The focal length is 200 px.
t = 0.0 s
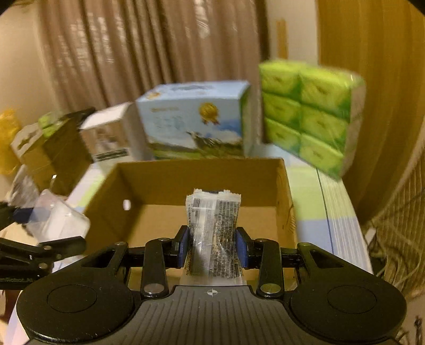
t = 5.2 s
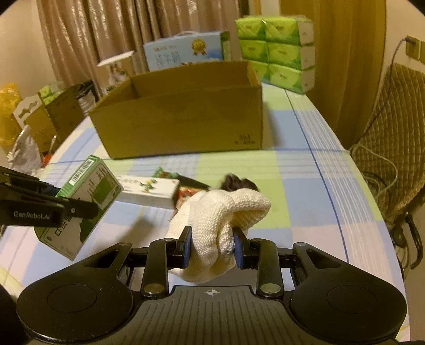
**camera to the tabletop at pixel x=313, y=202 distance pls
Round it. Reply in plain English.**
Somewhere near 27 cm.

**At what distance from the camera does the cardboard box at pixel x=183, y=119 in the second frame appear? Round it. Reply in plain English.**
33 cm from the camera.

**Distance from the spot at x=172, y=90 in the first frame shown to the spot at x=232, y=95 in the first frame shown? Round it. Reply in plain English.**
They're about 18 cm apart.

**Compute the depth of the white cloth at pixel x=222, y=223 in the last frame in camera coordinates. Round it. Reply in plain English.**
That's 12 cm.

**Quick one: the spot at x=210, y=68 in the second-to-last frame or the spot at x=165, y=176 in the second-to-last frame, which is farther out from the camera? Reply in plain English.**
The spot at x=210, y=68 in the second-to-last frame is the more distant one.

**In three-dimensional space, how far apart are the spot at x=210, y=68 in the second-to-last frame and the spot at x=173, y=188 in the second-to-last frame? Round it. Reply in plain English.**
Straight line: 104 cm.

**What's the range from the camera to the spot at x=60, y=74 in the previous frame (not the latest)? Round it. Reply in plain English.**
It's roughly 119 cm from the lens.

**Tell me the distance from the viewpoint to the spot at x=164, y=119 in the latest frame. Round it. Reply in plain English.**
It's about 33 cm away.

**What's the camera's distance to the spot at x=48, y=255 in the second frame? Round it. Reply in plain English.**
I'd estimate 24 cm.

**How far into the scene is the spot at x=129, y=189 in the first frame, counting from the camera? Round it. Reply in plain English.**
Estimated at 42 cm.

